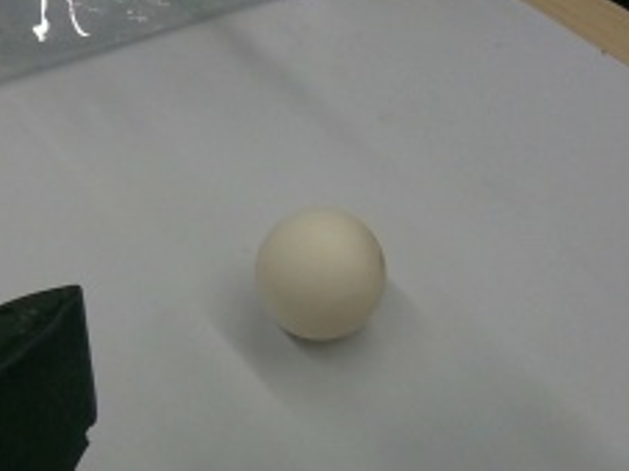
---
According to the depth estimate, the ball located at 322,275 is 16.7 centimeters from the camera.
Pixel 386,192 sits 23.8 centimeters from the camera.
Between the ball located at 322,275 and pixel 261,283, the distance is 2.2 centimeters.
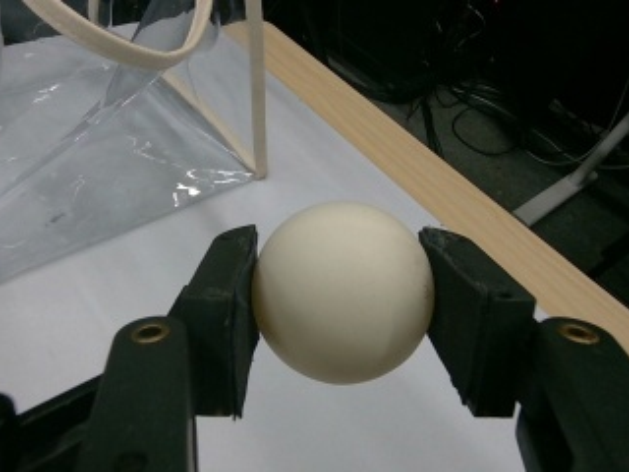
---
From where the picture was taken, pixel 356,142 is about 45.0 centimeters away.
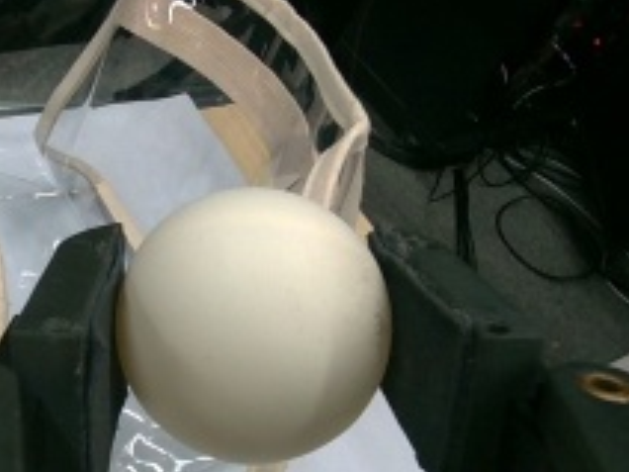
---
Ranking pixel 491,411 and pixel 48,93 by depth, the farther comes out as pixel 48,93.
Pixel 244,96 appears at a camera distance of 32.1 centimeters.
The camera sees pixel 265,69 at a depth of 30.6 centimeters.
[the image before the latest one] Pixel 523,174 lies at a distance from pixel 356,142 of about 126.5 centimeters.
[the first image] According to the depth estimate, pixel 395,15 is 32.2 centimeters from the camera.
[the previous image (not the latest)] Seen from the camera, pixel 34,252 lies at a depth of 28.2 centimeters.
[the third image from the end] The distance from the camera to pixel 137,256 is 20.6 centimeters.
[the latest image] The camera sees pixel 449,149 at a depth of 166.7 centimeters.
